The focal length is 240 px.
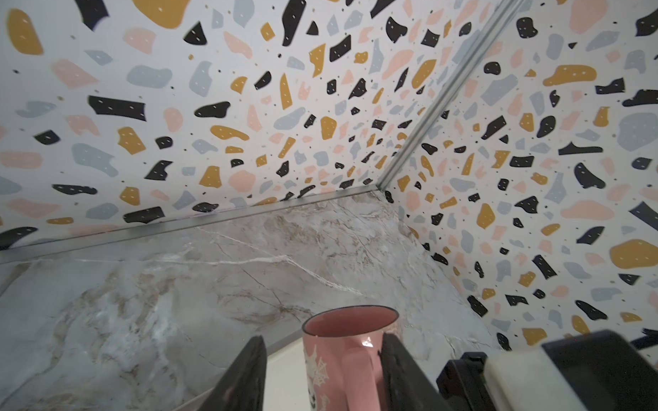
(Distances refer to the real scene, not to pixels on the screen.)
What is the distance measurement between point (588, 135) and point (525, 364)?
63.4cm

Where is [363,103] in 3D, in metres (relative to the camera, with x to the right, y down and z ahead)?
(0.074, -0.208, 0.530)

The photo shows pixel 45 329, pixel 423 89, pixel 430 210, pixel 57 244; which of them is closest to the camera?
pixel 45 329

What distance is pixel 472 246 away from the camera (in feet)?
2.21

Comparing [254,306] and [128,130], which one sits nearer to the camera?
[128,130]

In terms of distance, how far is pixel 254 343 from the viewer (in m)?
0.09

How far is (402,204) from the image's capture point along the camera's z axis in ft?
2.67

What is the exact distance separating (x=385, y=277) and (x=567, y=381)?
494 millimetres

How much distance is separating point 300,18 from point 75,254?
1.484 ft

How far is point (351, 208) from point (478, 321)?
417 mm

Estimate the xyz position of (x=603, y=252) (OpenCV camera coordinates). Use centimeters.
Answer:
(56.5, 9.1, 49.7)

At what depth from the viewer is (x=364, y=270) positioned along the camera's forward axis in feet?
1.80

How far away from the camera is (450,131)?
2.215 feet

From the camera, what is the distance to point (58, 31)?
0.730 ft

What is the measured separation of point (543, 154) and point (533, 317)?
1.225 feet

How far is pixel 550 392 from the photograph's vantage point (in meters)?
0.08

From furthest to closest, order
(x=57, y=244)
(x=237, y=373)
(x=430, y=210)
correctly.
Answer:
(x=430, y=210) → (x=57, y=244) → (x=237, y=373)

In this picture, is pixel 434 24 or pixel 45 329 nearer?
pixel 45 329

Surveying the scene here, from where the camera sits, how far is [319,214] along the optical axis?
60.2 cm

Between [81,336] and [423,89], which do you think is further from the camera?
[423,89]

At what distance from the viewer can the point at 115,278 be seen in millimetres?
346

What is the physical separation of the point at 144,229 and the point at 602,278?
0.90 metres

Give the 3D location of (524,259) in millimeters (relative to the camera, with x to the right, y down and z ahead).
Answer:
(483, 125, 594)
